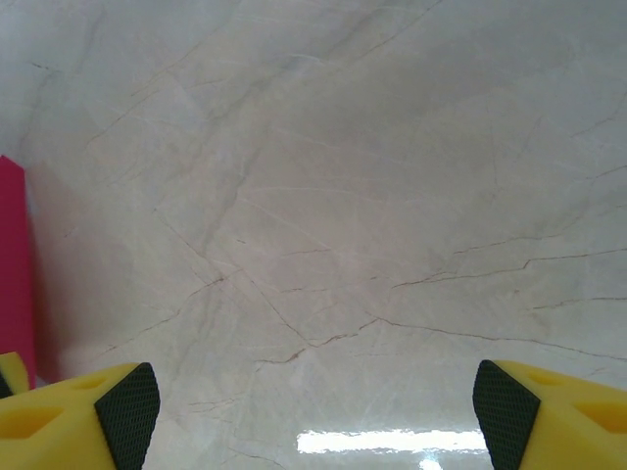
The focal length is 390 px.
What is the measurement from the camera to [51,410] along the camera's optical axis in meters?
0.070

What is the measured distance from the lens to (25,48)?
0.259 metres

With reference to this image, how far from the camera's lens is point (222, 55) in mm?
191

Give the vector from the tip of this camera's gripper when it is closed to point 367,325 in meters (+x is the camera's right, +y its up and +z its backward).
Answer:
(0.024, -0.003, -0.073)

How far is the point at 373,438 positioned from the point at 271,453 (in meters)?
0.056

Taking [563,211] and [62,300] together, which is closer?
[563,211]

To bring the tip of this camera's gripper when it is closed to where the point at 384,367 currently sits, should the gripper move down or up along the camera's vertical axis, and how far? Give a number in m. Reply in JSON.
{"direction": "down", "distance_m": 0.021}

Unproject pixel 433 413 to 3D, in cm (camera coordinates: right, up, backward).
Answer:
(5.1, -7.2, -15.6)

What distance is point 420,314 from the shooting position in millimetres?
156

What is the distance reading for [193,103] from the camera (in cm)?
20.0

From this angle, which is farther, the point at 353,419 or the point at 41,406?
the point at 353,419

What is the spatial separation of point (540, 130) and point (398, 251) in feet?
0.220

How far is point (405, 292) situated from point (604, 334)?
68 millimetres

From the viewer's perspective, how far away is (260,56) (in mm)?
181

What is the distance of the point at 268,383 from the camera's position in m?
0.189

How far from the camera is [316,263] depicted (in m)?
0.174

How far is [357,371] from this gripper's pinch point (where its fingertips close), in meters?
0.082

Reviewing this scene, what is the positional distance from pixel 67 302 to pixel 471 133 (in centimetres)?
26.1

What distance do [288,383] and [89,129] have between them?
0.631 feet

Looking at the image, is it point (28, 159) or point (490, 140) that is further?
point (28, 159)

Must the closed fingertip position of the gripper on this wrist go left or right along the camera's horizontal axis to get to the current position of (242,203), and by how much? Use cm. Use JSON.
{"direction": "left", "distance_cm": 3.4}

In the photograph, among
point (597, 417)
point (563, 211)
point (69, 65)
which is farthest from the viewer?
point (69, 65)

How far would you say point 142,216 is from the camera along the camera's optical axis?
22.0cm

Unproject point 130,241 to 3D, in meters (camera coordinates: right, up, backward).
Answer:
(-0.105, -0.003, -0.225)

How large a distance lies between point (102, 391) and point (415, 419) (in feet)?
0.420

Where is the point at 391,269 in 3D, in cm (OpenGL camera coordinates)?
(3.4, -1.4, -16.0)

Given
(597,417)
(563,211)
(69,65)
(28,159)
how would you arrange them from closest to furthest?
(597,417)
(563,211)
(69,65)
(28,159)
